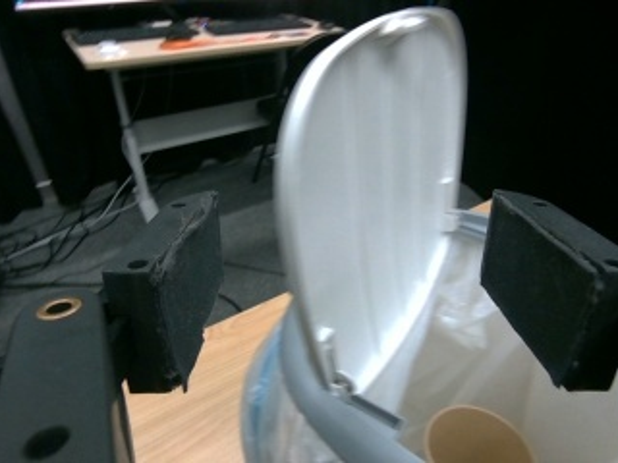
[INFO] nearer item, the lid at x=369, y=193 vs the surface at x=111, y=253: The lid at x=369, y=193.
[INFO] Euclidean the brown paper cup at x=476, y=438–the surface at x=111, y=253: 1708 mm.
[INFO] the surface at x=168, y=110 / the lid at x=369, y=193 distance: 2093 mm.
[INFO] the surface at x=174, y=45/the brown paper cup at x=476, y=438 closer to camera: The brown paper cup at x=476, y=438.
